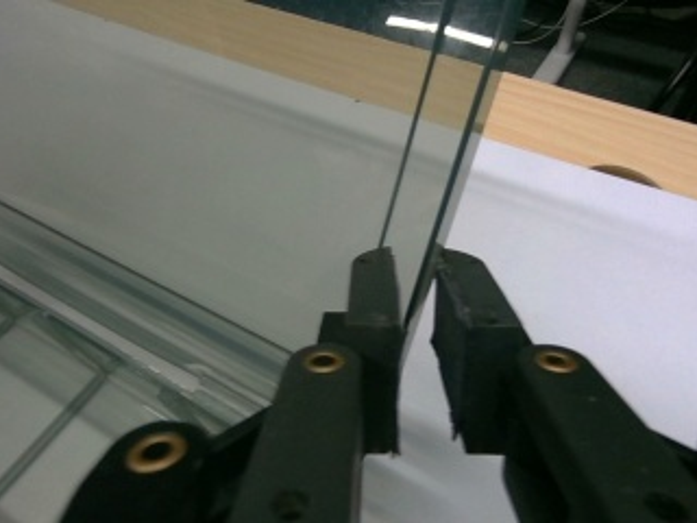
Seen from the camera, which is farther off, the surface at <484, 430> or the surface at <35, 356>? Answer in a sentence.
The more distant is the surface at <35, 356>.
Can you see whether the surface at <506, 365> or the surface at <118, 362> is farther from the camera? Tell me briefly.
Probably the surface at <118, 362>.
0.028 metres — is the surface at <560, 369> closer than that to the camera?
No
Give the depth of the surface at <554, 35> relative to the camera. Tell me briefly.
About 1.459 metres.
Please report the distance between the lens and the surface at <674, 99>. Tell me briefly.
1.003 metres, roughly.
